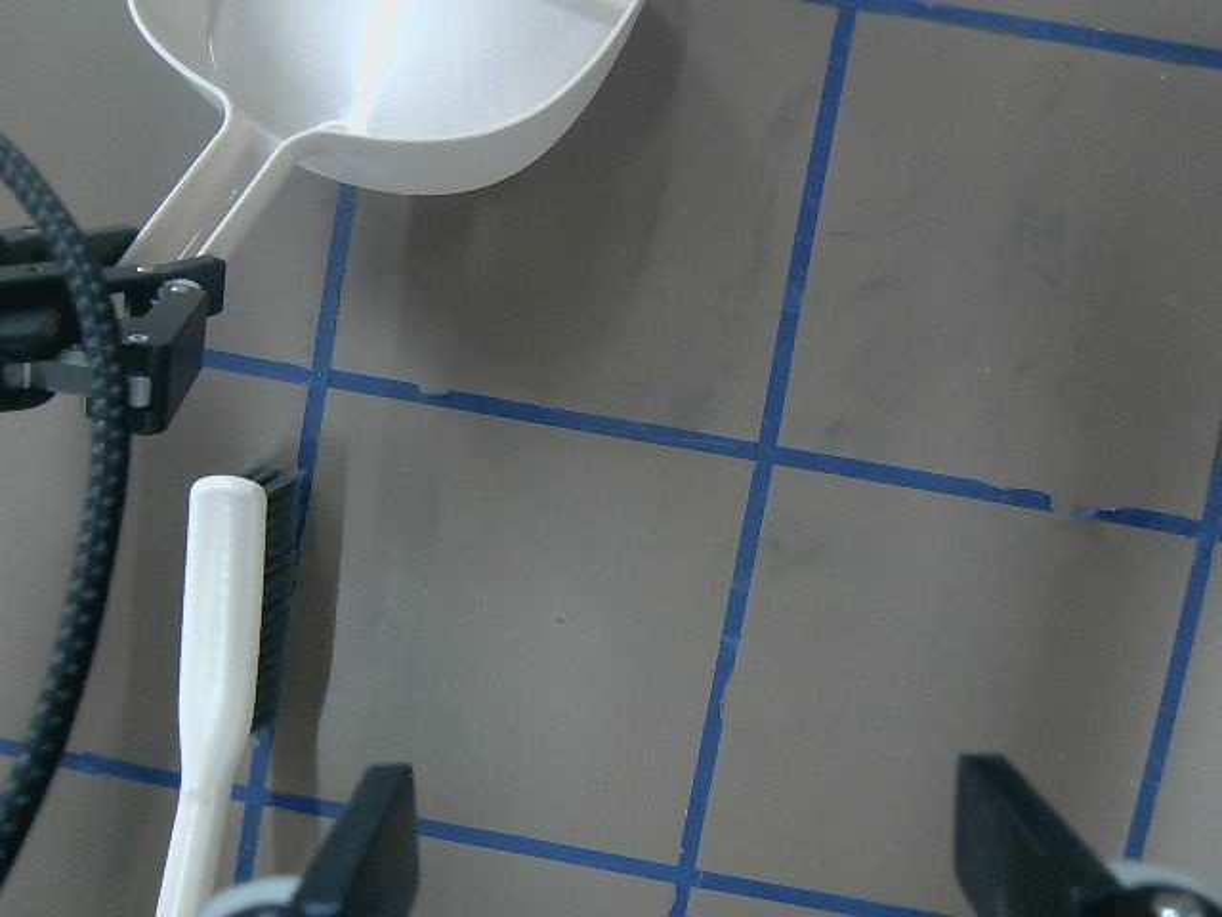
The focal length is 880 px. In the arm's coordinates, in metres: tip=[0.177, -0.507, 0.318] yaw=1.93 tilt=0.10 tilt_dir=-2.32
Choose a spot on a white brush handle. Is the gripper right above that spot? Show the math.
White brush handle: pixel (222, 583)
Where the gripper would land: (665, 560)
Error right in the picture ≈ -0.217 m
Error up in the picture ≈ -0.002 m
Picture right, in the arm's axes = (cos(yaw), sin(yaw)) = (cos(1.93), sin(1.93)) = (-0.352, 0.936)
Picture up, in the arm's axes = (-sin(yaw), cos(yaw)) = (-0.936, -0.352)
Move = error right × picture right + error up × picture up = -0.217 × (-0.352, 0.936) + (-0.002) × (-0.936, -0.352) = (0.078, -0.202) m
Goal = tip + move = (0.177, -0.507) + (0.078, -0.202) = (0.255, -0.709) m
Distance to move = √(0.078² + (-0.202)²) = 0.217 m
Lined up (within 0.02 m)? 0.217 ≥ 0.02, so no
